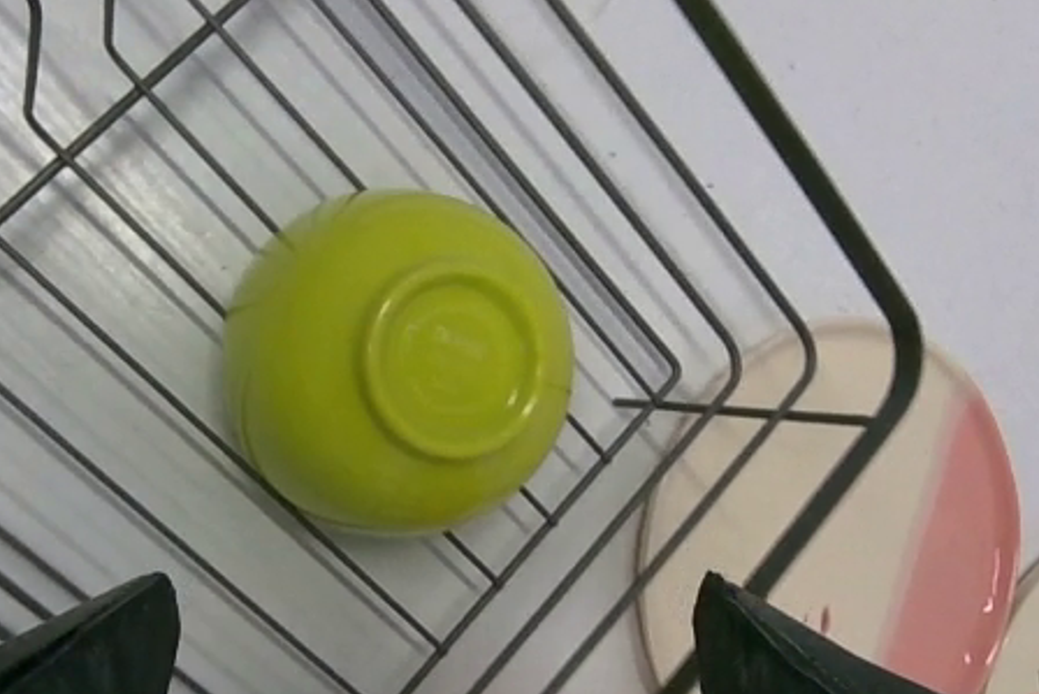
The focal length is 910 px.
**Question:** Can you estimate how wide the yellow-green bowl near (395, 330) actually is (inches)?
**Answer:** approx. 4.0 in

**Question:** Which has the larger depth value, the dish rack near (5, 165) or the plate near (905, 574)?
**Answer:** the plate

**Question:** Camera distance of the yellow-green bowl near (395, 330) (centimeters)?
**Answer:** approx. 23.8 cm

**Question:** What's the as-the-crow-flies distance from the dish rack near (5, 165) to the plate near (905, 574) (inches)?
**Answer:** approx. 15.5 in

